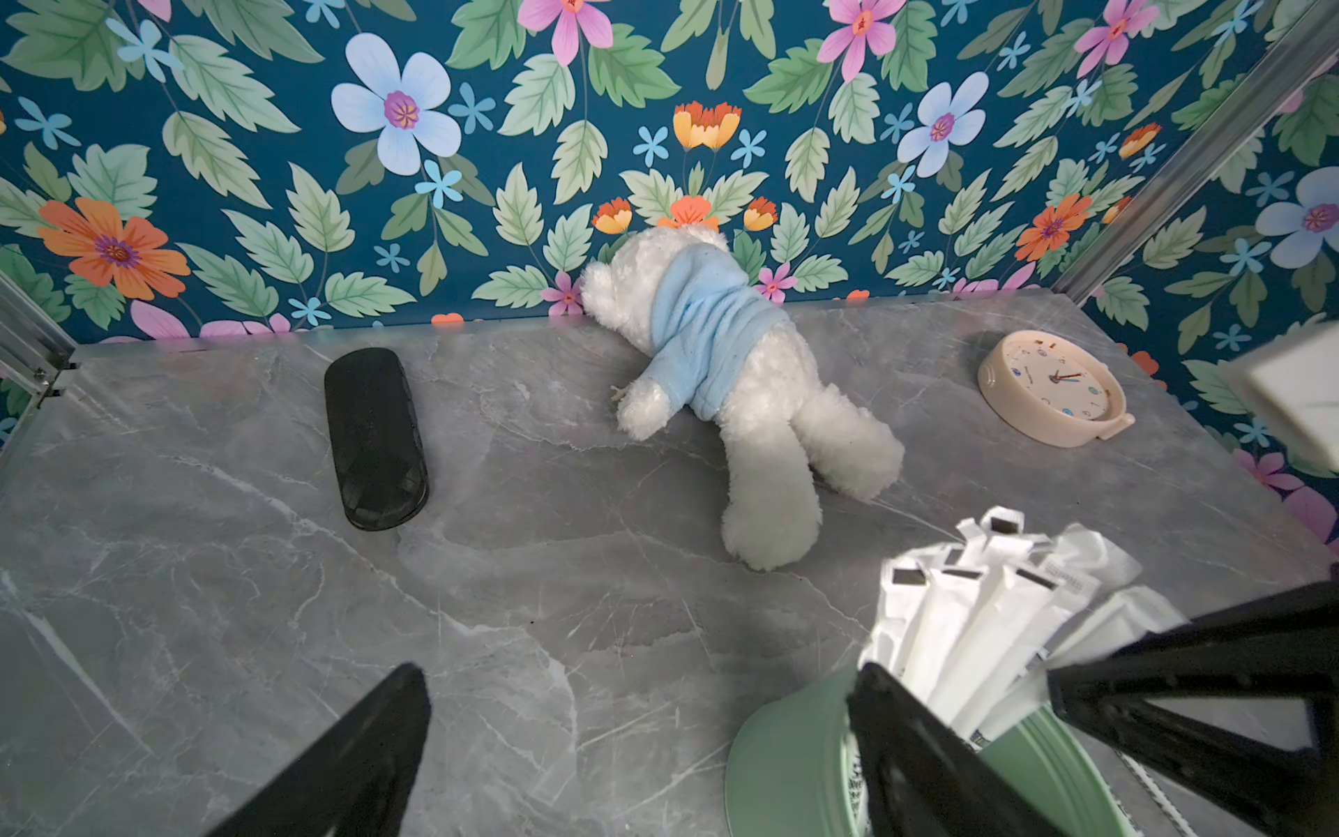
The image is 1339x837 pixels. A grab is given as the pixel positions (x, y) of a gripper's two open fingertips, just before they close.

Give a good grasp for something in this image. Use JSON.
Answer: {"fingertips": [[325, 458], [433, 425]]}

